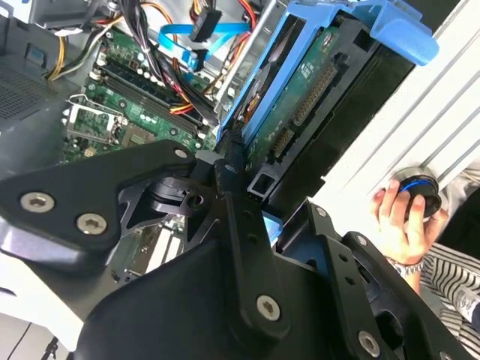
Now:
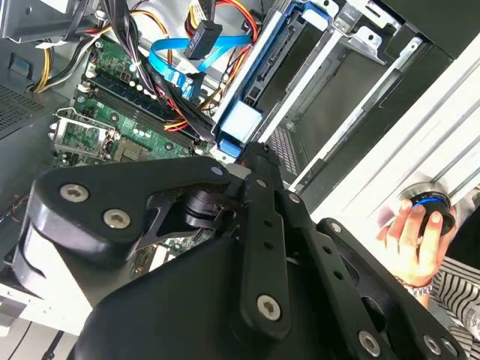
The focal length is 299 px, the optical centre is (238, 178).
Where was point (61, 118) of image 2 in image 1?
[74, 105]
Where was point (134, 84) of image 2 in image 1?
[142, 72]
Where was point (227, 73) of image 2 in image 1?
[228, 60]
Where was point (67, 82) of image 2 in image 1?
[79, 70]
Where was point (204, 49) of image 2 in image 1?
[206, 33]
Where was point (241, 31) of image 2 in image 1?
[241, 21]
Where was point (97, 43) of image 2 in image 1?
[107, 33]
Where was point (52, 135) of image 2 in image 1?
[64, 120]
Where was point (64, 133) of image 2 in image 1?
[75, 119]
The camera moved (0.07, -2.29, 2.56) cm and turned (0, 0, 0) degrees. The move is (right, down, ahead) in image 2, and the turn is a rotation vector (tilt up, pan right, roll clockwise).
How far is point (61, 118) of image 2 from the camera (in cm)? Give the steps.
In image 1: (74, 105)
Lens distortion: small
Corrected for the turn = (74, 105) rotated by (0, 0, 0) degrees = (74, 105)
Parallax in x = 74 - 61 = 13 px
Pixels from centre = 74 - 238 = -164 px
Depth = (focal length × move right - pixels from centre × move ahead) / parallax = (299 × 0.07 - (-164) × 2.56) / 13 = (20.93 - (-419.84)) / 13 = 440.77 / 13 = 33.9 cm
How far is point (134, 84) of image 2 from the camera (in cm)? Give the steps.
In image 1: (142, 72)
Lens distortion: small
Corrected for the turn = (142, 72) rotated by (0, 0, 0) degrees = (142, 72)
Parallax in y = 72 - 84 = -12 px
Pixels from centre = 72 - 178 = -106 px
Depth = (focal length × move down - pixels from centre × move ahead) / parallax = (299 × (-2.29) - (-106) × 2.56) / (-12) = (-684.71 - (-271.36)) / (-12) = -413.35 / (-12) = 34.4 cm
